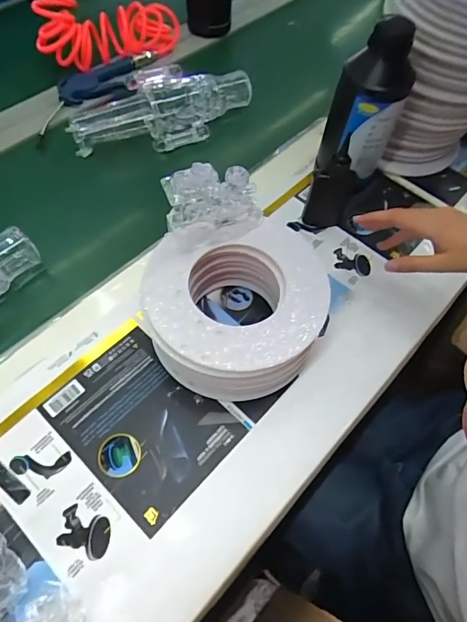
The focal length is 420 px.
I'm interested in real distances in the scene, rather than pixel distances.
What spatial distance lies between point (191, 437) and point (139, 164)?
0.453 m

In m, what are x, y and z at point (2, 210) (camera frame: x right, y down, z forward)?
(-0.351, -0.154, 0.642)

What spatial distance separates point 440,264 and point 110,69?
65.0 cm

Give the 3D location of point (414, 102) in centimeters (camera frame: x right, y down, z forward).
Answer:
(24.0, -27.6, 55.9)

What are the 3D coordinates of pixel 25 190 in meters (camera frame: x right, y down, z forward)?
(-0.319, -0.185, 0.646)

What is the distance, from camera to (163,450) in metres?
0.440

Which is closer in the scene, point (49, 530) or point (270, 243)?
point (49, 530)

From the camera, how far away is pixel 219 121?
2.280 ft

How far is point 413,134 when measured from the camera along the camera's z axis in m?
0.620

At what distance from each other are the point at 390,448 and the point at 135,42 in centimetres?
80.0

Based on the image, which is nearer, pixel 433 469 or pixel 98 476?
pixel 98 476

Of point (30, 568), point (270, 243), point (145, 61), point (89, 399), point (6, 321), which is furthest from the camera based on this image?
point (145, 61)

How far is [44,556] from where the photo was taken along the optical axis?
390 millimetres

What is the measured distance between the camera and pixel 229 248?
474 millimetres

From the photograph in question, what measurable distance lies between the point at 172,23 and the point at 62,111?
0.273m

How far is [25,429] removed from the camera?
443mm

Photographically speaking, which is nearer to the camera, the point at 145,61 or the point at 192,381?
the point at 192,381

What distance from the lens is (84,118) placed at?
2.093ft

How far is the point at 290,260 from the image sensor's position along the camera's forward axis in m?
0.569

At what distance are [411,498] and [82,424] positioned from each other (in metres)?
0.413

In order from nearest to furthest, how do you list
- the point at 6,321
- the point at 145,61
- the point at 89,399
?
the point at 89,399
the point at 6,321
the point at 145,61

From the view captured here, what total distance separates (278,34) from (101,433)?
0.819 metres

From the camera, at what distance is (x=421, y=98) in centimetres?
55.3
